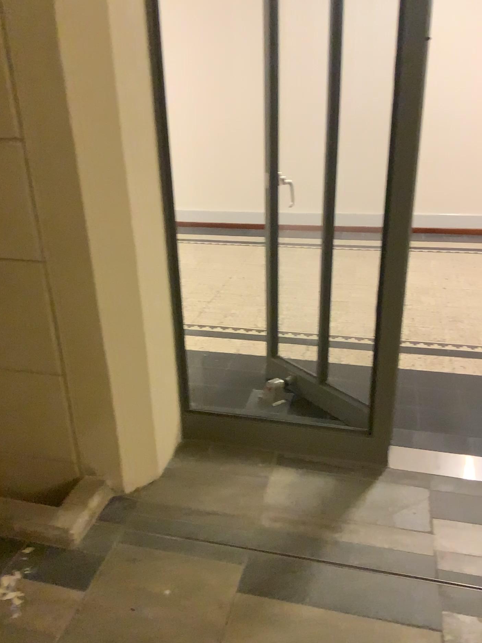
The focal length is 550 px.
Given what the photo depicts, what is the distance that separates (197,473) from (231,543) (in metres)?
0.40

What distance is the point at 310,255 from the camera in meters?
3.26

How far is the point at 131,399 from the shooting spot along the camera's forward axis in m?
2.01

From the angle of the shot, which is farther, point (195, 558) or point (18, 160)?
point (195, 558)

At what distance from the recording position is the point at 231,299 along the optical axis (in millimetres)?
4170

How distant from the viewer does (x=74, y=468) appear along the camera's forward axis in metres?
2.16

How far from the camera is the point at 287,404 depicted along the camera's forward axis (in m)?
2.61

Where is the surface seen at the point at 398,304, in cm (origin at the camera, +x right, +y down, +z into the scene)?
(56, -6, 195)

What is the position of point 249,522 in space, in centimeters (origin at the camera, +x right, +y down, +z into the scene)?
(3, 72, 196)

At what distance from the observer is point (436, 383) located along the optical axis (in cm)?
282

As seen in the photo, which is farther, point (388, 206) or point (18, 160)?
point (388, 206)

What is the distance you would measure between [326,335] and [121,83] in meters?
1.39

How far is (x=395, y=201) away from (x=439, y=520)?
113 cm

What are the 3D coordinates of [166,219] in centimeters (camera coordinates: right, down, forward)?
(-28, -38, 202)

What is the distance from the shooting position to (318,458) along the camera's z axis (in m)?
2.28

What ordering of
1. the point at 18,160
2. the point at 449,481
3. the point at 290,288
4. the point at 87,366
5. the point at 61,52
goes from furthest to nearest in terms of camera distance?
the point at 290,288
the point at 449,481
the point at 87,366
the point at 18,160
the point at 61,52

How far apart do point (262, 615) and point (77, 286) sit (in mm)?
1177

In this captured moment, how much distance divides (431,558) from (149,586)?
909mm

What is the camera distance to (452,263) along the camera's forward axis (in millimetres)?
4730

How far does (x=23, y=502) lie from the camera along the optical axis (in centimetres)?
206

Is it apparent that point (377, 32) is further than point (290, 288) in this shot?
No

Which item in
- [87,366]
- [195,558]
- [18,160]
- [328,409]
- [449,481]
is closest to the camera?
[18,160]

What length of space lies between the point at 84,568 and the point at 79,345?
74 cm
